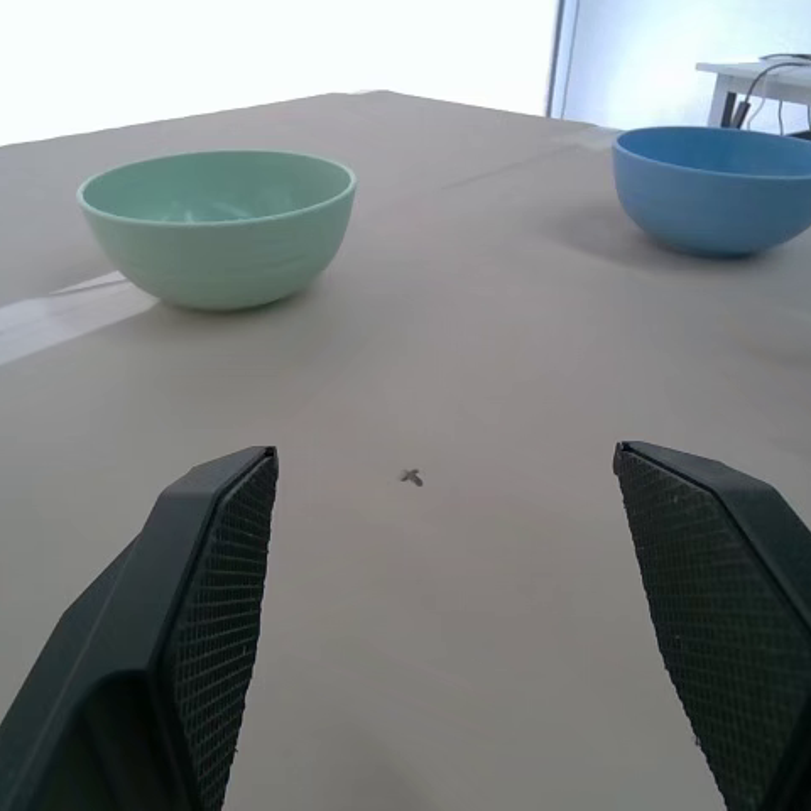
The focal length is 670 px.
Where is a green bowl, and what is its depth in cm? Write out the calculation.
Location: (276, 232)
Endpoints: (97, 237), (347, 224)
Size in the image = sqrt((347 - 97)^2 + (237 - 224)^2) = 250 px
Physical size: about 12.0 cm
Depth = focal length * physical size / size in the image = 670 * 12.0 / 250 = 32.2 cm
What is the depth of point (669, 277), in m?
0.384
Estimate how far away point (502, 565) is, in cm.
19.6
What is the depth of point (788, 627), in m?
0.062
